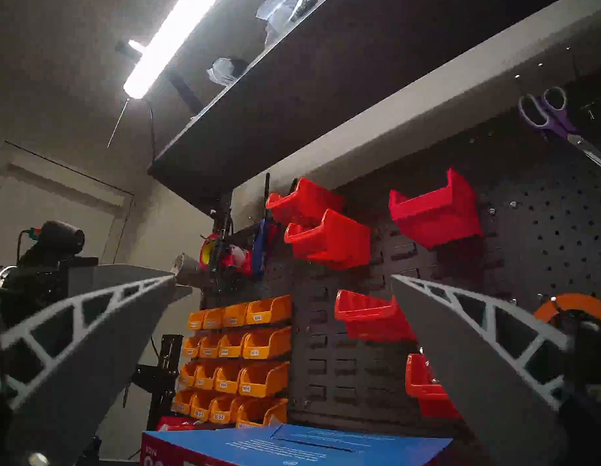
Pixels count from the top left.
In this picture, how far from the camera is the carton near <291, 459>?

Approximately 20 cm

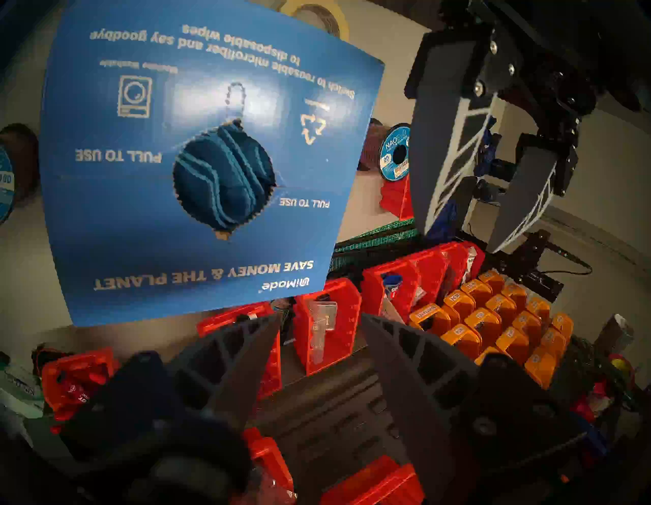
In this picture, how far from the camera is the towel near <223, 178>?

Approximately 15 cm

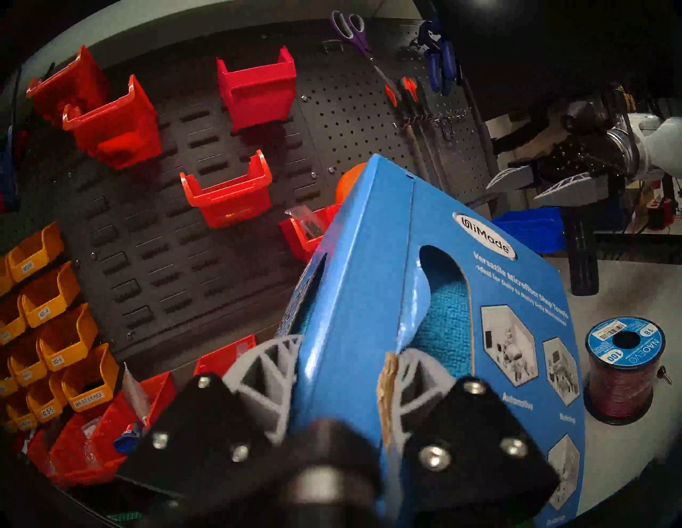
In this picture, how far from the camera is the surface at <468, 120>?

Approximately 63 cm

